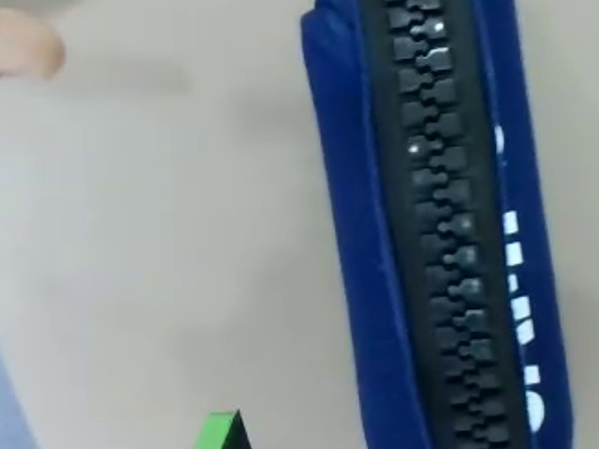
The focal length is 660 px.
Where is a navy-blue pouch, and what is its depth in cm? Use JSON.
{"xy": [409, 30], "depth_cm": 15.6}
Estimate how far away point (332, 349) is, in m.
0.264
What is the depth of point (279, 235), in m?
0.256
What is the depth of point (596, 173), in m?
0.245
